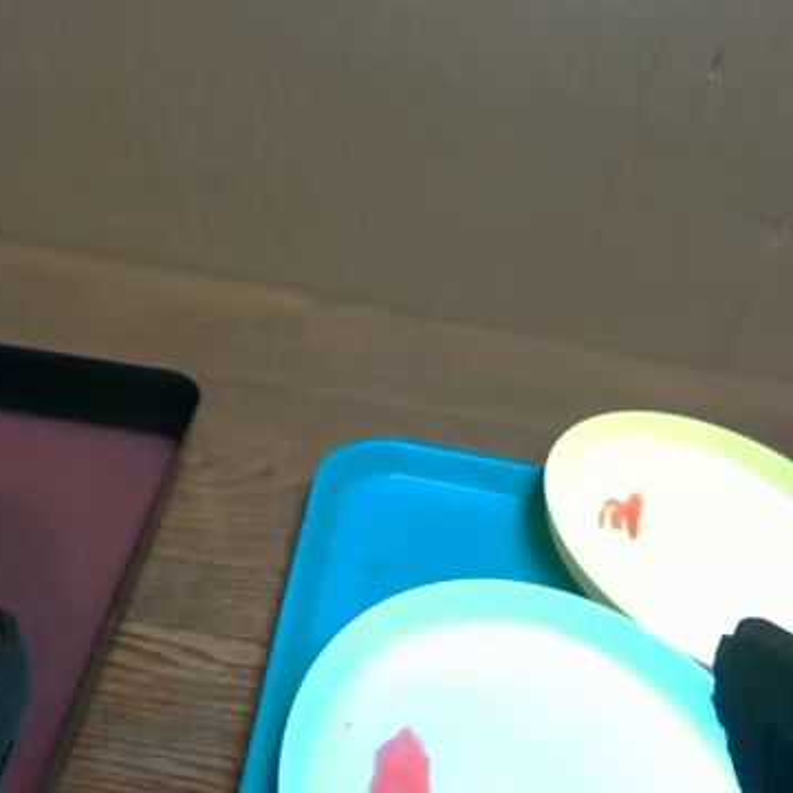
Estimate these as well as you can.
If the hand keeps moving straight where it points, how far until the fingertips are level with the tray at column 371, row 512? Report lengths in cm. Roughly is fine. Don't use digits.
Twenty-four centimetres.
